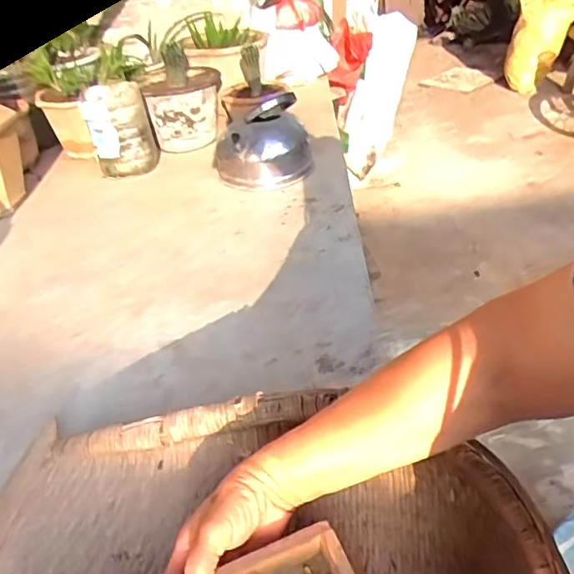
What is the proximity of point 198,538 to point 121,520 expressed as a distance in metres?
0.197

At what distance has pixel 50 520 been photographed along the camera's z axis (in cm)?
57.0

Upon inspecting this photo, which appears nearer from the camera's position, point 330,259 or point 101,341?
point 101,341

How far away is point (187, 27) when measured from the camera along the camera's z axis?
150.7 centimetres

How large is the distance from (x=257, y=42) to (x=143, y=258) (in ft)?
2.500

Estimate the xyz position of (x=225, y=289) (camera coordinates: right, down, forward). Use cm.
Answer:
(-10.4, 0.5, 93.7)

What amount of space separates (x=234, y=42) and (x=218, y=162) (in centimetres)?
47.5

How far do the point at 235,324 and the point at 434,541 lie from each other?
1.420 ft

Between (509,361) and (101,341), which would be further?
(101,341)

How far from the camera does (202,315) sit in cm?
88.6

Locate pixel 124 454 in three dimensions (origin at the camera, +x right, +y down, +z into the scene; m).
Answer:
(-0.171, 0.176, 0.580)

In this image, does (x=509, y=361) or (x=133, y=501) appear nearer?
(x=509, y=361)

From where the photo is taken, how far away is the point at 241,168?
118.5 centimetres

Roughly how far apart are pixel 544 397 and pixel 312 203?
0.820 meters

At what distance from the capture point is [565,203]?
8.032 ft

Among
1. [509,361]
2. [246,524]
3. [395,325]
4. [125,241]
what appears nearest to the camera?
[509,361]

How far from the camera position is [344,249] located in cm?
98.4

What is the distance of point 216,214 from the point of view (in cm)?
111.6

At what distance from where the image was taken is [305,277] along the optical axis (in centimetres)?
93.2

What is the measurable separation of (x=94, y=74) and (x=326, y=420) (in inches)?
46.72

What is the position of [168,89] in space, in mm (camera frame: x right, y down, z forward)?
(-285, -476, 1332)

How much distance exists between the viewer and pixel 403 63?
2.633m

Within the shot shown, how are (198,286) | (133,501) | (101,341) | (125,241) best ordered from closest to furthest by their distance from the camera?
(133,501) < (101,341) < (198,286) < (125,241)
